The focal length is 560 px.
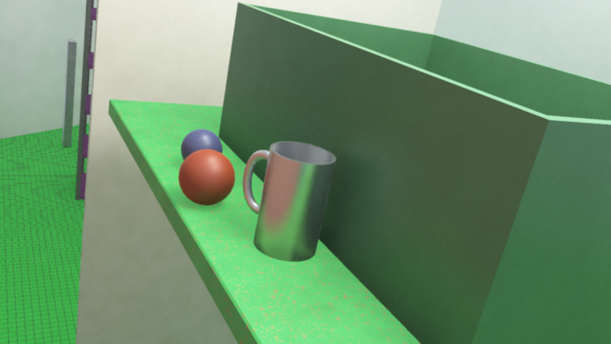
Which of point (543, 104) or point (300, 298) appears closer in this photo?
point (300, 298)

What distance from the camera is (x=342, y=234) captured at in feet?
1.958

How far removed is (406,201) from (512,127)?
0.132 meters

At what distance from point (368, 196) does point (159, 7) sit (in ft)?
2.488

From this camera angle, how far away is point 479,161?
1.404 ft

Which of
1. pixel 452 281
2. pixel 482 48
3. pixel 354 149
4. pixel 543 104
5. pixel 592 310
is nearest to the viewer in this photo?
pixel 452 281

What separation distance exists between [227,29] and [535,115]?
3.026ft

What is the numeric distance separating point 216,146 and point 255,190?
8.0 centimetres

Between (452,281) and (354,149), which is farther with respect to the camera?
(354,149)

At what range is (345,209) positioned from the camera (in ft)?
1.943

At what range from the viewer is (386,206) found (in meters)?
0.529

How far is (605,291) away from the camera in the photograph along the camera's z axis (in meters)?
0.498

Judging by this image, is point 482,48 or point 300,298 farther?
point 482,48

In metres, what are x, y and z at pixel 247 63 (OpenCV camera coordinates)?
(-0.085, -0.160, 0.824)

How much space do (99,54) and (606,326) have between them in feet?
3.213

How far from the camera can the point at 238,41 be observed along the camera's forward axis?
0.857 m

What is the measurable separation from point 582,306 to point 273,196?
30.1cm

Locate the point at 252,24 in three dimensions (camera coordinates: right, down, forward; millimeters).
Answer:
(-77, -215, 810)

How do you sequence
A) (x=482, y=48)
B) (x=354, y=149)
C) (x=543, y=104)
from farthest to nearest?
(x=482, y=48) → (x=543, y=104) → (x=354, y=149)

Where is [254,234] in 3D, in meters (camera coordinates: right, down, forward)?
(-0.055, 0.068, 0.603)

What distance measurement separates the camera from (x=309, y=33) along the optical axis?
26.03 inches

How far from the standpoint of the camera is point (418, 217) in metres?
0.490

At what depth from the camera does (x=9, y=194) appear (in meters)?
2.411
